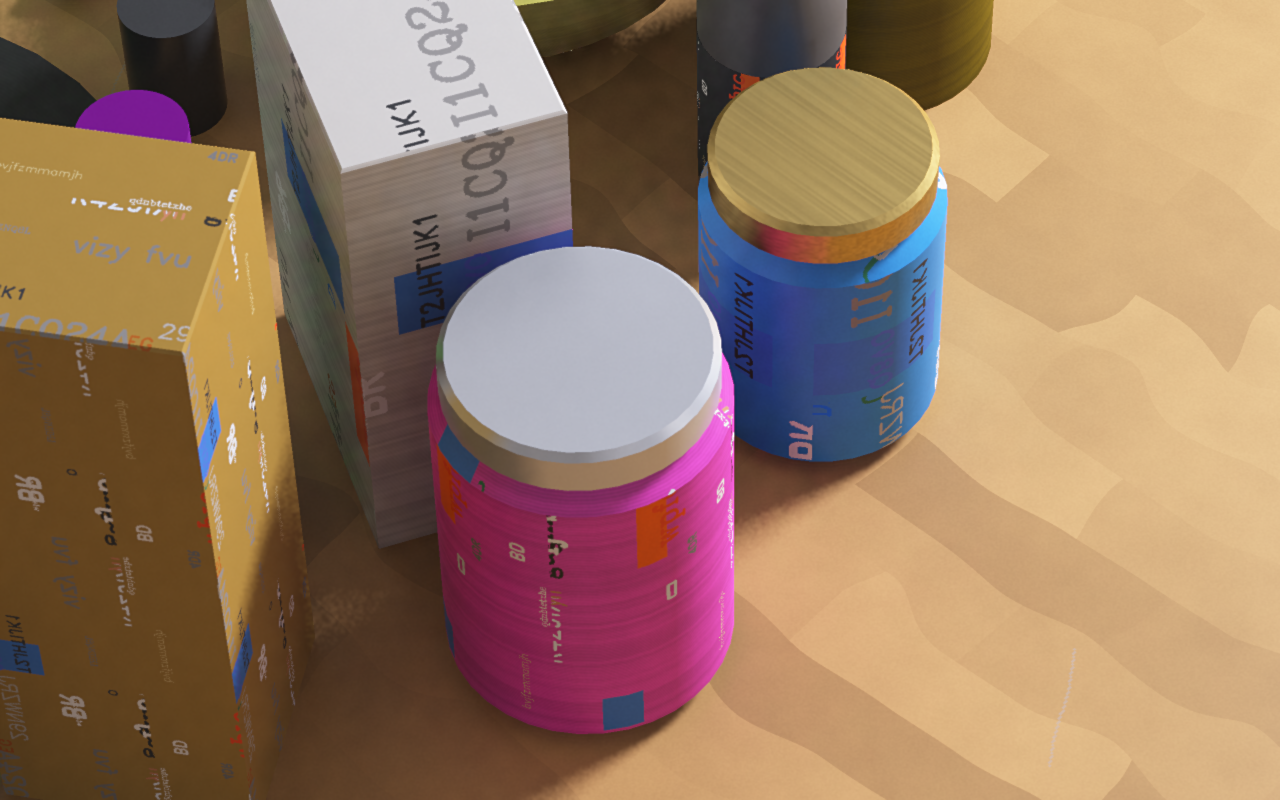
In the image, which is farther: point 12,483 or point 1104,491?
point 1104,491

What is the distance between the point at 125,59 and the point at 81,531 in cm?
28.1

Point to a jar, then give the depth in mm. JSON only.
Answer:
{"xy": [824, 260], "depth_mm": 1176}

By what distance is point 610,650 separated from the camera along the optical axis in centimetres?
114.9

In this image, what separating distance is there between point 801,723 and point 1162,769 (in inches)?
3.91

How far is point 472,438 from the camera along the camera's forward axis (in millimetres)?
1104

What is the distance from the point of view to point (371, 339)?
1.159 meters

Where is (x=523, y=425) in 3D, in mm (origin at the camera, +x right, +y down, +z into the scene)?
(-30, 7, 1099)

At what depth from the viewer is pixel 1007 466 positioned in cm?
124.3

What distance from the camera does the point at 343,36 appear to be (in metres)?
1.137

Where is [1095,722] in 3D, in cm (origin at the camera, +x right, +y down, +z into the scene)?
(12.5, 8.9, 118.4)

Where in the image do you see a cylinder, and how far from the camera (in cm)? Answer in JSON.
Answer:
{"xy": [176, 55], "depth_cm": 130.5}

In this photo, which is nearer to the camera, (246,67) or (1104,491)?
(1104,491)

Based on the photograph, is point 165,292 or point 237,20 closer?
point 165,292

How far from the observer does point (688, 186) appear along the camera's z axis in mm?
1316

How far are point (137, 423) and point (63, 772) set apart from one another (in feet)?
0.523

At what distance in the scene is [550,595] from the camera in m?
1.131

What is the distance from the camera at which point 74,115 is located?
1319 mm

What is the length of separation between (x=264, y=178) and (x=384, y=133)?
0.696ft
